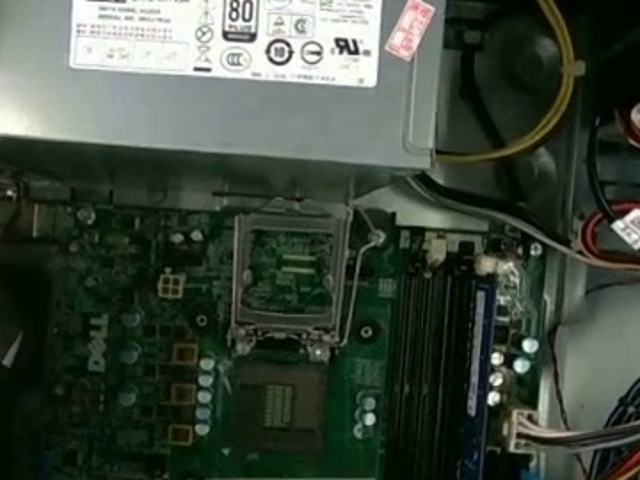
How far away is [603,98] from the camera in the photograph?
332 mm

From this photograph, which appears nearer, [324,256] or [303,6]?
[303,6]

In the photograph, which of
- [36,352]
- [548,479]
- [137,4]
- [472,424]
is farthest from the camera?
[548,479]

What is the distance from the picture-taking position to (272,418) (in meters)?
0.319

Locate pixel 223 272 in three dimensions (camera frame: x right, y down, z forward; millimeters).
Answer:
(-45, 15, 319)

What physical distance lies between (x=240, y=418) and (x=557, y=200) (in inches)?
7.14

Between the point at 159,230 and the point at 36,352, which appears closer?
the point at 36,352

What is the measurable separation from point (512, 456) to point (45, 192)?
0.804 ft

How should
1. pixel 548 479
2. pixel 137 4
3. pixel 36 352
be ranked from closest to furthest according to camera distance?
pixel 137 4
pixel 36 352
pixel 548 479

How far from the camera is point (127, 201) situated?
0.323 m

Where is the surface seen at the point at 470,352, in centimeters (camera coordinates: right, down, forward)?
(6.6, 5.0, 31.6)

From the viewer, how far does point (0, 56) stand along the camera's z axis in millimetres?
171

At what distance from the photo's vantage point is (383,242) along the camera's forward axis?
0.326 metres

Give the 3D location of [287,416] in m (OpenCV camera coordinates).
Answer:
(-0.015, 0.081, 0.320)

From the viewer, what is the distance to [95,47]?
6.85 inches

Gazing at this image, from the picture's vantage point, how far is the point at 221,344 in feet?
1.043

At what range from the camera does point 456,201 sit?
1.069 feet

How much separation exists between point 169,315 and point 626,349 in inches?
8.63

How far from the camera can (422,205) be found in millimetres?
337

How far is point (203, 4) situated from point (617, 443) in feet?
0.740

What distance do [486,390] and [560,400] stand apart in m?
0.052

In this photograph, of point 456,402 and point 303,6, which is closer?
point 303,6

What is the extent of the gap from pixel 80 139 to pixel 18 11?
3.6cm
